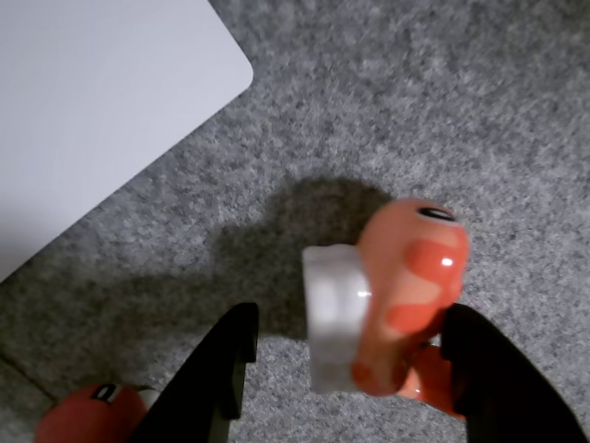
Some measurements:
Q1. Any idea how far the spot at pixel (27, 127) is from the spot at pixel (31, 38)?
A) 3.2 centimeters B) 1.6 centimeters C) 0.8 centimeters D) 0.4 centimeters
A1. A

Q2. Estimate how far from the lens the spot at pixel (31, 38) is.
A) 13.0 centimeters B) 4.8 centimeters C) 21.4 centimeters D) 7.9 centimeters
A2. D

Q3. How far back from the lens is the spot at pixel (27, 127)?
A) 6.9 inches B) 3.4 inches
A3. B

